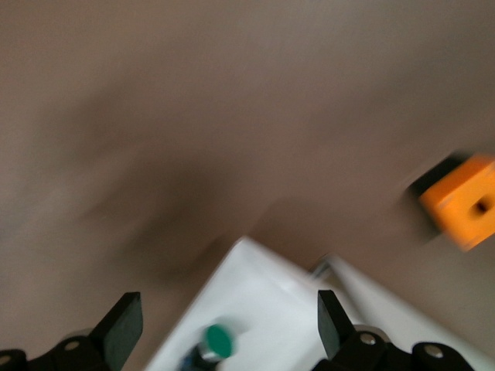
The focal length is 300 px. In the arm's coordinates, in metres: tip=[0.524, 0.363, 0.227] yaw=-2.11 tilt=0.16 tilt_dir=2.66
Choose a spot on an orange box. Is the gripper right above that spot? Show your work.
Orange box: at (459, 201)
Spot straight below the gripper: (237, 184)
Error right in the picture ≈ 0.251 m
Error up in the picture ≈ -0.008 m
Picture right, in the arm's axes = (cos(yaw), sin(yaw)) = (cos(-2.11), sin(-2.11)) = (-0.513, -0.858)
Picture up, in the arm's axes = (-sin(yaw), cos(yaw)) = (0.858, -0.513)
Move = error right · picture right + error up · picture up = 0.251 · (-0.513, -0.858) + (-0.008) · (0.858, -0.513) = (-0.136, -0.211) m
Goal = tip + move = (0.524, 0.363) + (-0.136, -0.211) = (0.388, 0.152) m
Distance to move = √((-0.136)² + (-0.211)²) = 0.251 m
Lined up (within 0.02 m)? 0.251 ≥ 0.02, so no
